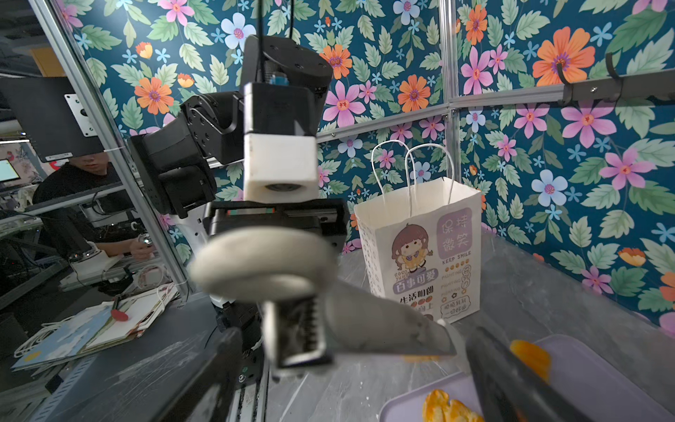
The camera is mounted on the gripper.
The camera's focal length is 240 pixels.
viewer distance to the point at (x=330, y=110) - 0.751 m
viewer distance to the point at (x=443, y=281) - 0.458 m
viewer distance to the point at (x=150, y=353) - 0.586 m
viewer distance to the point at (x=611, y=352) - 0.408 m
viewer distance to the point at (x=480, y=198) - 0.417 m
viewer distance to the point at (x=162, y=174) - 0.383 m
